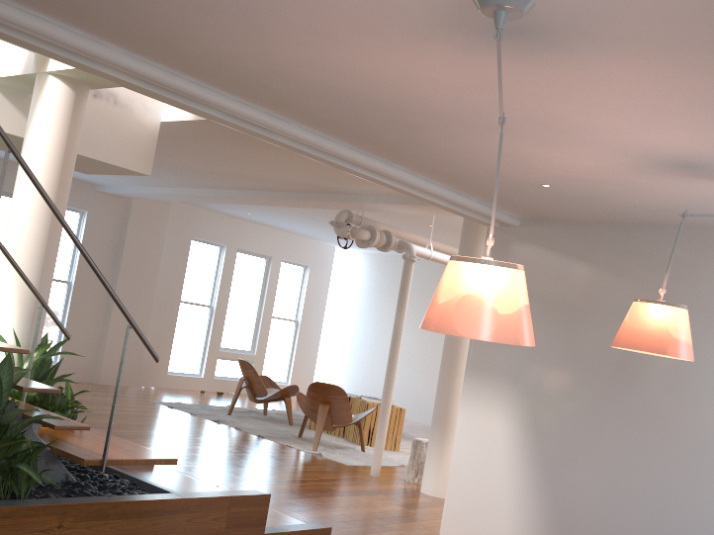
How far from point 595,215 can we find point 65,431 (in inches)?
140

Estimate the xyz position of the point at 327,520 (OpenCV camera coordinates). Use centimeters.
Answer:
(-21, 178, 619)

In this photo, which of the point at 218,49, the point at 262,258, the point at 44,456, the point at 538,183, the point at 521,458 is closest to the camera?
the point at 218,49

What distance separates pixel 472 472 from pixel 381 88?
357 cm

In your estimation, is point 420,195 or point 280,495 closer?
point 420,195

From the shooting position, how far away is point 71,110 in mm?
5256

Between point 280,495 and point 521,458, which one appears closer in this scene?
point 521,458

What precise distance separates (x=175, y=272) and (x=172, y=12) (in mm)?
10313

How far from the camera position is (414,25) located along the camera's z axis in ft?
9.30

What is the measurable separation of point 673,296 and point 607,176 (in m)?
1.44

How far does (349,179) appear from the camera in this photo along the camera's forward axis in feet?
26.5

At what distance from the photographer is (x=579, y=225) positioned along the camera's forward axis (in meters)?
6.15

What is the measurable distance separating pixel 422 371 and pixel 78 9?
1229 centimetres

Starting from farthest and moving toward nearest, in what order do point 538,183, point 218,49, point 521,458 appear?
point 521,458 → point 538,183 → point 218,49

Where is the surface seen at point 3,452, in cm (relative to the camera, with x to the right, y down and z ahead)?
(-152, 80, 371)

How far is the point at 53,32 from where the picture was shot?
3.37 meters

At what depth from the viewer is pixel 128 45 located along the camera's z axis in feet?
11.7

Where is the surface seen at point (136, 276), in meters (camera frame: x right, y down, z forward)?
(-3.16, 0.13, 12.41)

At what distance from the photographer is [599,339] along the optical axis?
5.93 m

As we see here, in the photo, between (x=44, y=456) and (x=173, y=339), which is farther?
(x=173, y=339)

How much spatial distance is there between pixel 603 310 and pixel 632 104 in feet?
9.31

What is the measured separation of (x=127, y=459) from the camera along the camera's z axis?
14.0 ft

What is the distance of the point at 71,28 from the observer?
11.3 ft
